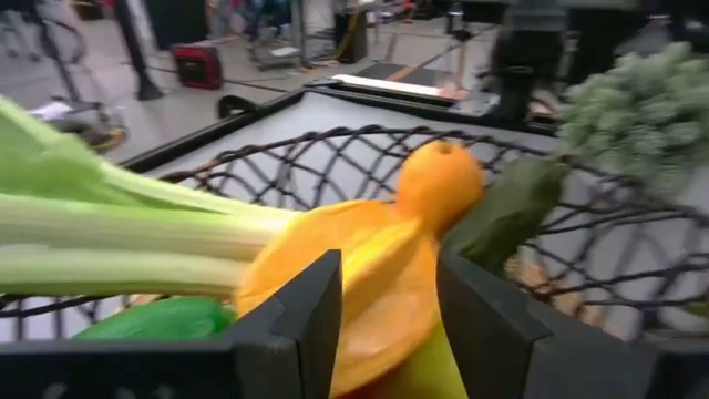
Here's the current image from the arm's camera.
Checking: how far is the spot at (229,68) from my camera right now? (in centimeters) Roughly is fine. ~409 cm
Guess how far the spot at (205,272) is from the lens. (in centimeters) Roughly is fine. ~16 cm
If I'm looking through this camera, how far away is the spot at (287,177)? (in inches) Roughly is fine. ~10 in
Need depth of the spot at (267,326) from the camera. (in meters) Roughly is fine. ~0.06 m
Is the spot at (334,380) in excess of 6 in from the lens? No
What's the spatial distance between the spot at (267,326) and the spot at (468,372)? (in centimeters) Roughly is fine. ~5 cm
